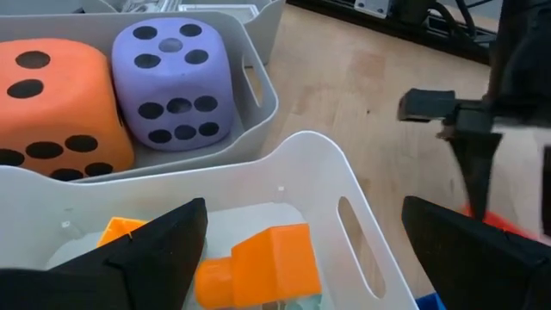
gripper advance to level with the white tray at (281,189): 9.5 cm.
the purple die at (170,64) from fingertips, gripper axes: Left: 8.3 cm, up: 5.1 cm, forward: 10.3 cm.
the orange die at (64,137) relative offset (hand frame): Left: 13.6 cm, up: 1.1 cm, forward: 5.9 cm.
